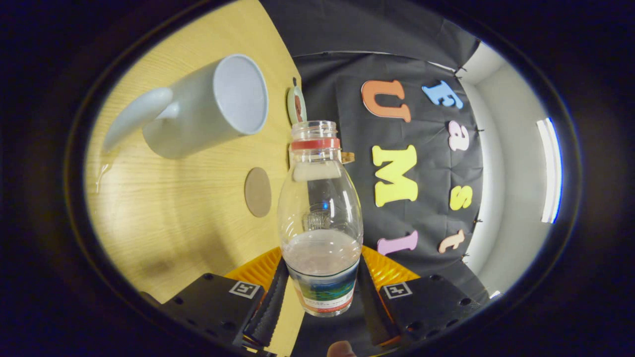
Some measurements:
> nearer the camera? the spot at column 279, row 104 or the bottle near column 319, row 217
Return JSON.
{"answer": "bottle near column 319, row 217"}
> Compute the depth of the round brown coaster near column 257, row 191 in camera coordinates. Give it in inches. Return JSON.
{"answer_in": 12.3}
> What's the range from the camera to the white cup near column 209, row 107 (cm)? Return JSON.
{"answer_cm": 6.1}
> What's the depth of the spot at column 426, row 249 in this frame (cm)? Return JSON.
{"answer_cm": 90.0}
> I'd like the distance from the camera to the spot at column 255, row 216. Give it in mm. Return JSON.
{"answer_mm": 295}
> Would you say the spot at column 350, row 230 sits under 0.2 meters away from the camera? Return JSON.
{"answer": true}
